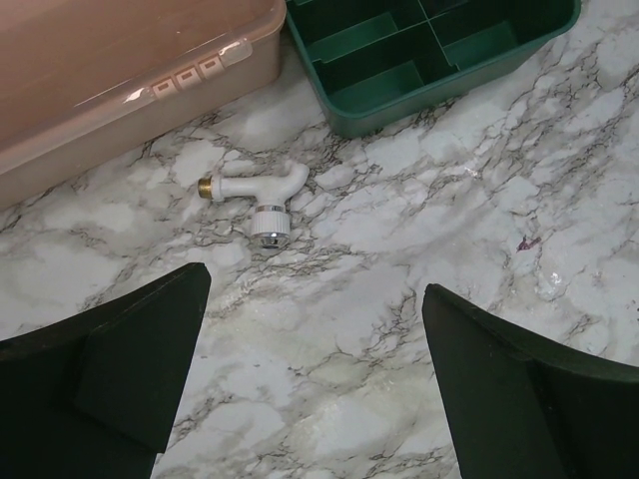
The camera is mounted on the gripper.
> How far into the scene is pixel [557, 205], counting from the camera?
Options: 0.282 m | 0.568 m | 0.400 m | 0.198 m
0.400 m
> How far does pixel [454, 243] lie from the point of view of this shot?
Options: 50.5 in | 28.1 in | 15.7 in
15.7 in
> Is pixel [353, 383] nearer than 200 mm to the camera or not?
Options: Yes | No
No
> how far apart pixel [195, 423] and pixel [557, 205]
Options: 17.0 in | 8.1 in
17.0 in
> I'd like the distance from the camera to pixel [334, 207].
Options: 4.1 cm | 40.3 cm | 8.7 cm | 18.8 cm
40.3 cm
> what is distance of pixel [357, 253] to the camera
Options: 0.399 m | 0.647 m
0.399 m
